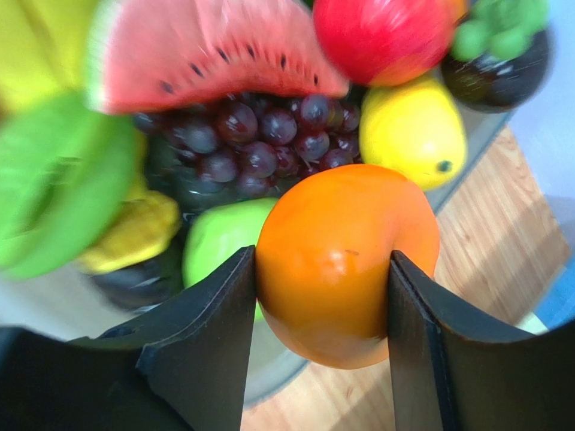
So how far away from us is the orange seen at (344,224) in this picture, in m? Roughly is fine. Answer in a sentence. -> The camera is separated from the orange seen at (344,224) by 0.12 meters.
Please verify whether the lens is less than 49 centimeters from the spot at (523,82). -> yes
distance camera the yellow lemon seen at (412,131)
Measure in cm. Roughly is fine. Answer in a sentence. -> The camera is separated from the yellow lemon seen at (412,131) by 21 centimeters.
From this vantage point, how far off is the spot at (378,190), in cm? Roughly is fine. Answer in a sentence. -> The z-distance from the camera to the spot at (378,190) is 14 centimeters.
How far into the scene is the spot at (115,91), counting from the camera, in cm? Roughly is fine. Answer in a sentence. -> The distance from the camera to the spot at (115,91) is 15 centimeters.
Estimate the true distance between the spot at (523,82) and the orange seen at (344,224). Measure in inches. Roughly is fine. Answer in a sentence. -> Taking depth into account, the spot at (523,82) and the orange seen at (344,224) are 7 inches apart.
